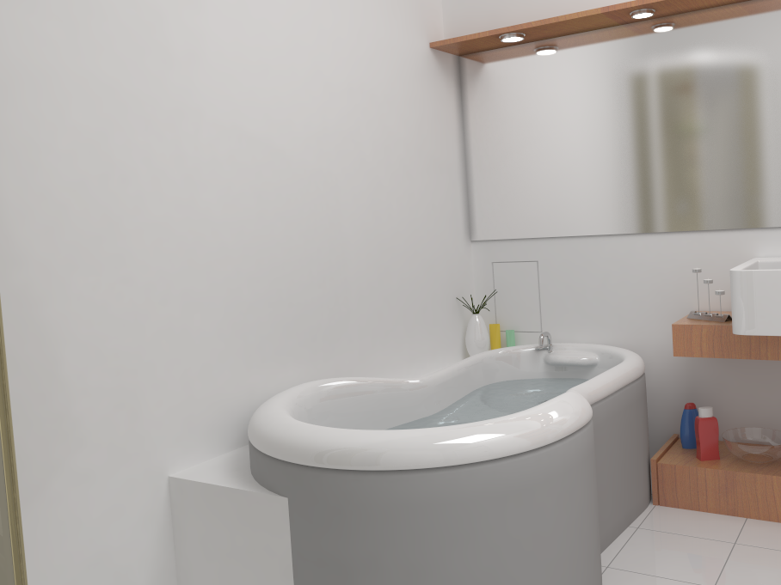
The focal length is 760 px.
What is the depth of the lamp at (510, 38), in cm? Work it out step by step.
Edge pixels: (499, 37), (524, 36)
Physical size ≈ 11.0 cm
Apparent size = sqrt((524 - 499)^2 + (37 - 36)^2) = 25 px
Distance = focal length * physical size / apparent size = 760 * 11.0 / 25 = 334.4 cm
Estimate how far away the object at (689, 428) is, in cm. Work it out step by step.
Edge pixels: (690, 402), (687, 448)
Physical size ≈ 18.8 cm
Apparent size = sqrt((690 - 687)^2 + (448 - 402)^2) = 46 px
Distance = focal length * physical size / apparent size = 760 * 18.8 / 46 = 310.6 cm
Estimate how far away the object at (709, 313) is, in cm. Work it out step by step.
Edge pixels: (699, 268), (699, 320)
Physical size ≈ 19.8 cm
Apparent size = 320 - 268 = 52 px
Distance = focal length * physical size / apparent size = 760 * 19.8 / 52 = 289.4 cm
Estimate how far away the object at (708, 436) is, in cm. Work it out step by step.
Edge pixels: (705, 406), (708, 460)
Physical size ≈ 21.0 cm
Apparent size = sqrt((708 - 705)^2 + (460 - 406)^2) = 54 px
Distance = focal length * physical size / apparent size = 760 * 21.0 / 54 = 295.6 cm
